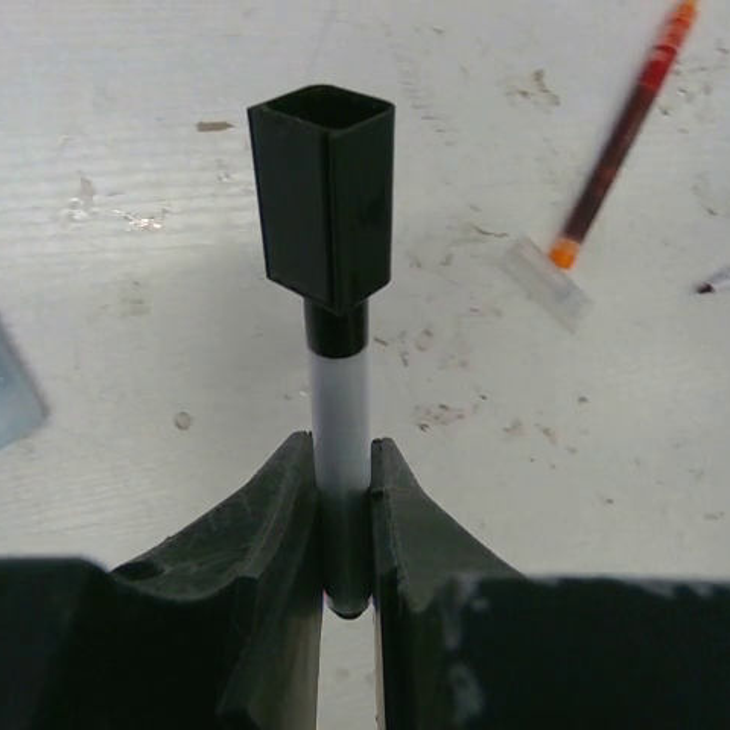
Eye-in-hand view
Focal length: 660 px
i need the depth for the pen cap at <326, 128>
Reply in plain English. Estimated at 6.9 cm.
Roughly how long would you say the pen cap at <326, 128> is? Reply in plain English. 2.6 cm or so.
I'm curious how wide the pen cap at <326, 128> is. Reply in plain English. Roughly 1.6 cm.
